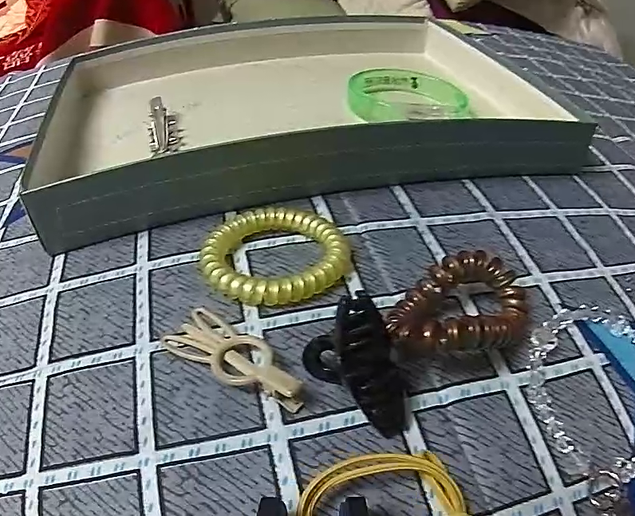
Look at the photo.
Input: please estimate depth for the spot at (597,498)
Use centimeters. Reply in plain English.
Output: Roughly 11.9 centimeters from the viewpoint.
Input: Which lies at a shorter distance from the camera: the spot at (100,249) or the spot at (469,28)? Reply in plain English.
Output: The spot at (100,249), by the look of it.
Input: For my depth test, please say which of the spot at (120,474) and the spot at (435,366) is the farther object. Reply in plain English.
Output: The spot at (435,366) is more distant.
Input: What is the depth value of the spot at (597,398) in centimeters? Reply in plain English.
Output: About 14.8 centimeters from the camera.
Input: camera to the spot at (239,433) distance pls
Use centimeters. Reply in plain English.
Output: 13.6 centimeters or so.
